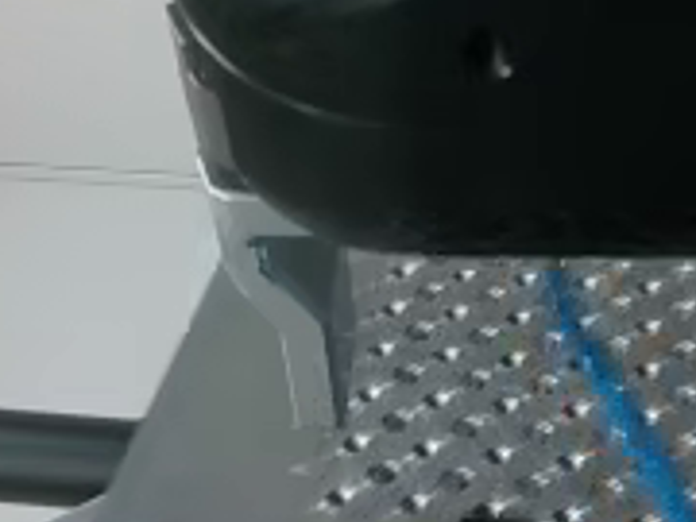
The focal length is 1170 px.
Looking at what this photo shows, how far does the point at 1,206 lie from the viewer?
1.688 metres

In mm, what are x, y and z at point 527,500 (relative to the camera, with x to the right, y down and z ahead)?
(47, 63, 302)

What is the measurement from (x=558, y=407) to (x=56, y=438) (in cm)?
16.0

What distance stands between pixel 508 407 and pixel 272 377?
70mm

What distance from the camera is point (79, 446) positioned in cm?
37.5

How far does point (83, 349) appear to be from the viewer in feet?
4.694

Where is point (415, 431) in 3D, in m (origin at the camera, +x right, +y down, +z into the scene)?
(0.019, 0.048, 0.327)

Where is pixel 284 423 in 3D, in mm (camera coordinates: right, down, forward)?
(-18, 46, 334)

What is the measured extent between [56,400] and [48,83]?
0.487 m

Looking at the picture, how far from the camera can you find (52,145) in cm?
171.1

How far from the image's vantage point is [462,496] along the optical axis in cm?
30.6

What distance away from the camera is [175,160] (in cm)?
168.2

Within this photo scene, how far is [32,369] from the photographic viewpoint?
1414 mm

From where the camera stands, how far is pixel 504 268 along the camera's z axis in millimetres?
384

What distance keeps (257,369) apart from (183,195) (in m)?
1.341

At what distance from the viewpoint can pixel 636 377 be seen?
338mm

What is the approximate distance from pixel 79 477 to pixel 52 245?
127.4 centimetres

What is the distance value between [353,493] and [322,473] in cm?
1.2
